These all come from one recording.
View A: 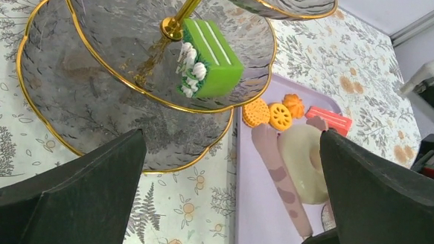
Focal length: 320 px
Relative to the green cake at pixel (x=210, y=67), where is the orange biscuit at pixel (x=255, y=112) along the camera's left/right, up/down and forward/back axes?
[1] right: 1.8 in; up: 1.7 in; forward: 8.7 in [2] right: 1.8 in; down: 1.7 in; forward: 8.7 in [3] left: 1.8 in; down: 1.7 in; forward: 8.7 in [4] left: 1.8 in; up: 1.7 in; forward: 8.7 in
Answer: 2
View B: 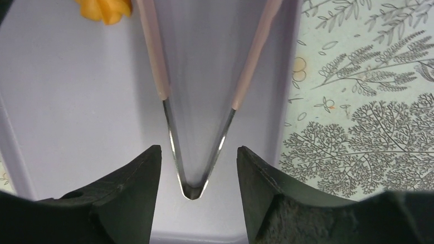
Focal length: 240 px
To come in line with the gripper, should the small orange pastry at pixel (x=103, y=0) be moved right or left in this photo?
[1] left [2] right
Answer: 2
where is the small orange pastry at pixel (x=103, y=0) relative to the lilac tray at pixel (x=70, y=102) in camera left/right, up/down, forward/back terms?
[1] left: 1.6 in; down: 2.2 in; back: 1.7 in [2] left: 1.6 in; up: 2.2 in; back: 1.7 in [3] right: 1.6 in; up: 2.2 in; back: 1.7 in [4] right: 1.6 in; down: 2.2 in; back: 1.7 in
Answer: 3
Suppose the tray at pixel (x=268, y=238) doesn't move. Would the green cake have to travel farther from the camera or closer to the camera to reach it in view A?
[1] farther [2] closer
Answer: 1
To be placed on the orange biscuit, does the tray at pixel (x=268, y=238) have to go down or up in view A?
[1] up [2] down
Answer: 1
